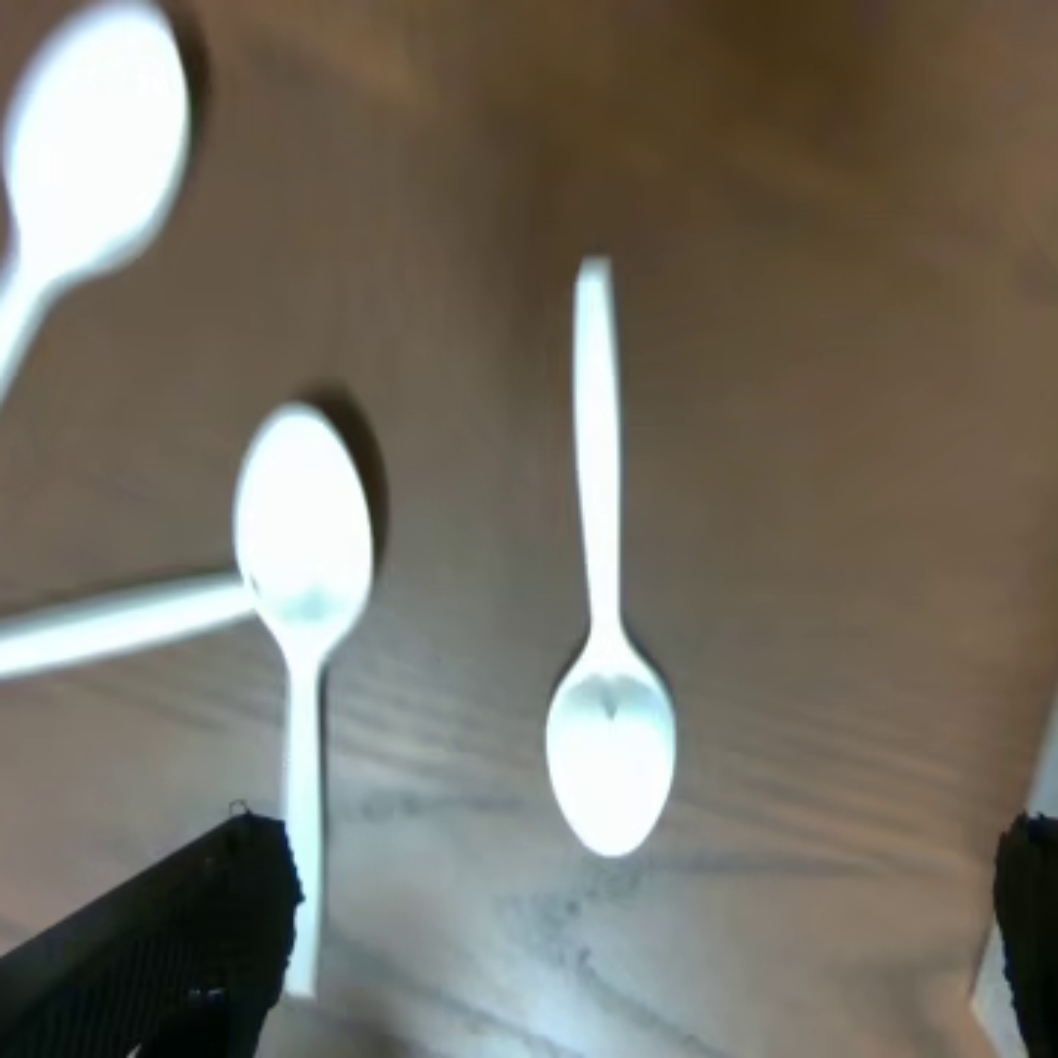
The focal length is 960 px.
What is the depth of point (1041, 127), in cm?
27.6
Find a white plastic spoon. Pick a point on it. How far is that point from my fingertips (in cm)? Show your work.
Where the fingertips would meet: at (626, 869), depth ~ 9.5 cm
White plastic spoon: at (307, 530), depth ~ 25.6 cm
Forward = object depth - fingertip depth = 25.6 - 9.5 = 16.1 cm
Right of the fingertips ~ -8.7 cm
Down from the fingertips ~ -3.4 cm
Total distance = sqrt(forward**2 + right**2 + down**2) = sqrt(16.1**2 + (-8.7)**2 + (-3.4)**2) = 18.6 cm
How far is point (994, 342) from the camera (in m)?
0.281
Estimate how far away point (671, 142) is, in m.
0.264
